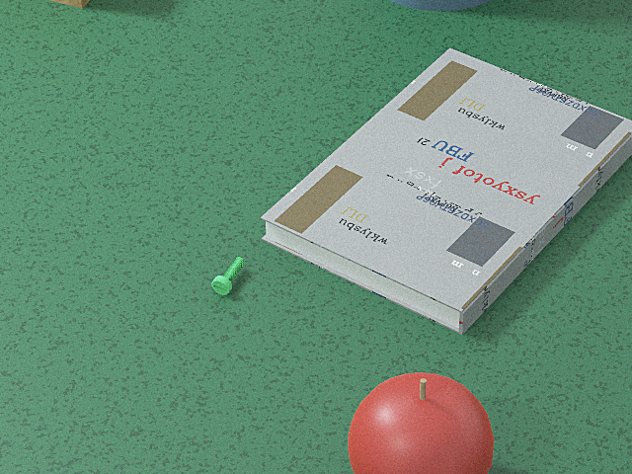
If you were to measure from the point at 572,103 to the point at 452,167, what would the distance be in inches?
3.30

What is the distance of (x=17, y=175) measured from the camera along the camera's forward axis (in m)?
1.018

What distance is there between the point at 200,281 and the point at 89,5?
0.810 feet

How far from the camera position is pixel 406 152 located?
3.297ft

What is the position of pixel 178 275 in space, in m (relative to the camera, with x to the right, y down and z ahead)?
(-0.067, 0.019, 0.959)

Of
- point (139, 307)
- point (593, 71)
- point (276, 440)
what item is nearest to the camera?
point (276, 440)

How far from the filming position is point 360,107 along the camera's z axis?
1058 millimetres

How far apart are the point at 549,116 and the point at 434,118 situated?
6.0cm

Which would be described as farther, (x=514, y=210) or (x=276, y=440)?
(x=514, y=210)

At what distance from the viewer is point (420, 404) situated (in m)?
0.814

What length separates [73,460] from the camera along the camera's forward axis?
0.869 metres

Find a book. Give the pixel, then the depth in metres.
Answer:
(451, 188), 0.983 metres

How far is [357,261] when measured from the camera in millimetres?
943

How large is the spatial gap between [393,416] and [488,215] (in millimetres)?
184

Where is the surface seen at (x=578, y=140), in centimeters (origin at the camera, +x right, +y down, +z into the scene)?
(13.5, -4.9, 101.0)

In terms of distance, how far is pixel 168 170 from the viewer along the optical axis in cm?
102.0

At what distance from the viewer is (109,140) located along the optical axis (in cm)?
103.9

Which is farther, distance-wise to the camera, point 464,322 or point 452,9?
point 452,9
